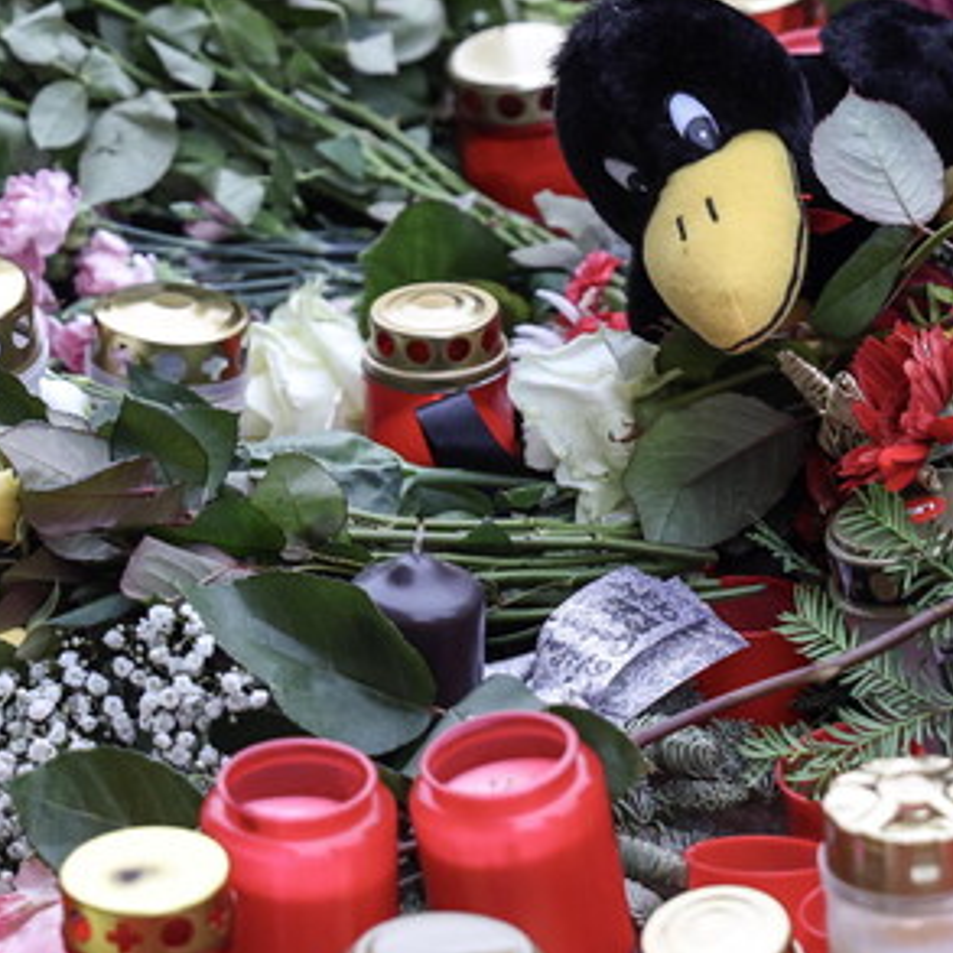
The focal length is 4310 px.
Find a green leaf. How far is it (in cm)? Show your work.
Location: (323, 658)
Endpoints: (200, 587), (427, 726)
Size in pixels = √((427 - 200)² + (726 - 587)²) = 266 px
True size ≈ 10.0 cm
Distance = focal length · true size / size in pixels = 4310 · 10.0 / 266 = 162.0 cm
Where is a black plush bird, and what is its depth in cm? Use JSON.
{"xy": [749, 144], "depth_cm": 166.7}
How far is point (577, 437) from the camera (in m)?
1.767
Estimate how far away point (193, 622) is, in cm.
165.0
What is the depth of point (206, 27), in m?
2.145
